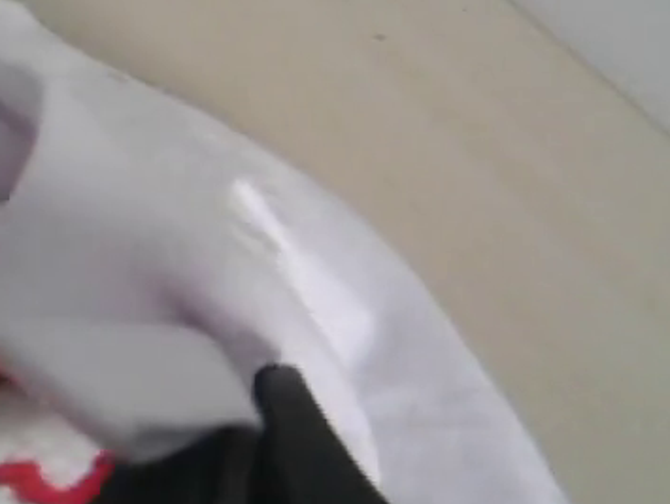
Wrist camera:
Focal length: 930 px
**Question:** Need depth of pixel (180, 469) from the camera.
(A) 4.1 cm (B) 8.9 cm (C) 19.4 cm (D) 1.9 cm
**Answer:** B

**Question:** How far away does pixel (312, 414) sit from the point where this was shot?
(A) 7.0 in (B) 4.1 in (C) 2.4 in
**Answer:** B

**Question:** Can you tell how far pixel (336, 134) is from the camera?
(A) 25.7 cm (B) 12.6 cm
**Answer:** A

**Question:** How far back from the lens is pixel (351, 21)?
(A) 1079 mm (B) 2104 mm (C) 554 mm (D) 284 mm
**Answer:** D

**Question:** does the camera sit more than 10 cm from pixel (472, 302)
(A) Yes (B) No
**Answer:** A

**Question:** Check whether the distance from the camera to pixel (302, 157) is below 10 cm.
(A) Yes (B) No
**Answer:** B

